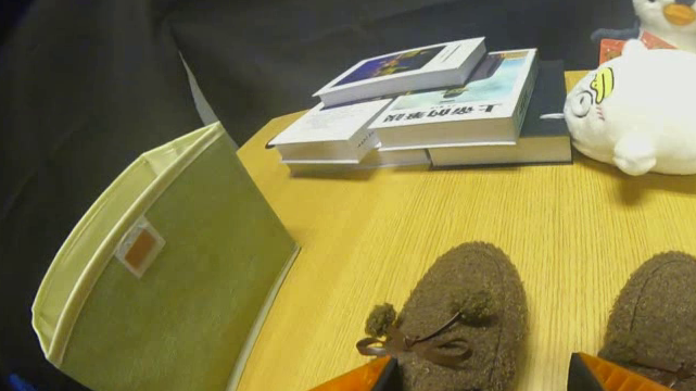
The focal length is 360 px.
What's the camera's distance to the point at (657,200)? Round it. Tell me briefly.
I'd say 22 cm.

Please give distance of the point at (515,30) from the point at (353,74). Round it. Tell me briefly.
Roughly 33 cm.

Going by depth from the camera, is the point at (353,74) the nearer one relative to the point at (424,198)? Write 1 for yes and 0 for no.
0

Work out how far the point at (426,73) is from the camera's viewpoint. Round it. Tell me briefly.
42 cm from the camera.

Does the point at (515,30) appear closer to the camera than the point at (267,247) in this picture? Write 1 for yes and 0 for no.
0

